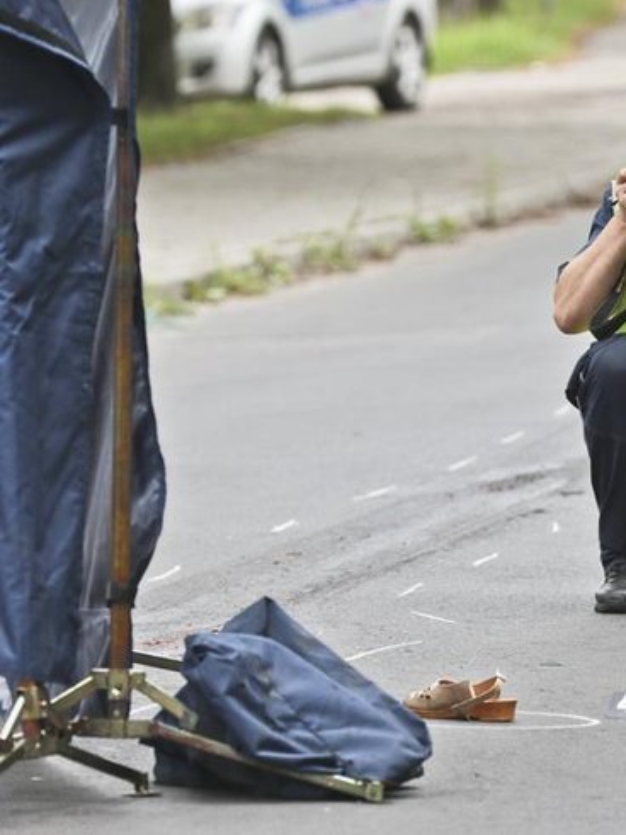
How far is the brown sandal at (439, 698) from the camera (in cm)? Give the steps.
Endpoints: (404, 698), (472, 701)
Actual size: about 13.3 cm
Size in the image = sqrt((472 - 404)^2 + (701 - 698)^2) = 68 px
Focal length: about 6540 px
Distance = focal length * actual size / size in the image = 6540 * 13.3 / 68 = 1279.1 cm
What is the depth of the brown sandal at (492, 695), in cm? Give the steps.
Endpoints: (460, 706), (517, 706)
Actual size: about 11.2 cm
Size in the image = 517 - 460 = 57 px
Distance = focal length * actual size / size in the image = 6540 * 11.2 / 57 = 1285.1 cm
